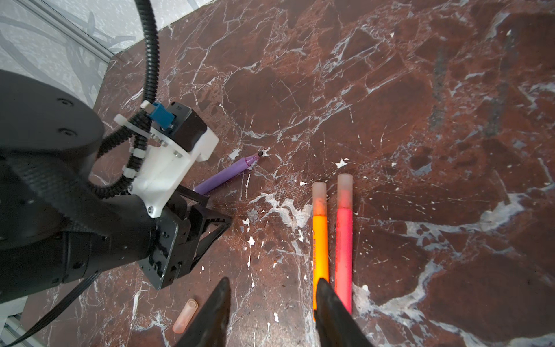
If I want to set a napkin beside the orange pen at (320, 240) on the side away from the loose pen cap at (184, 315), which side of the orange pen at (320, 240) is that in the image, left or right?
right

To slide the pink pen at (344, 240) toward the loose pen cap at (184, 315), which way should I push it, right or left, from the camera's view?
left

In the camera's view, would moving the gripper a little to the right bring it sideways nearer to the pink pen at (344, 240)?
yes

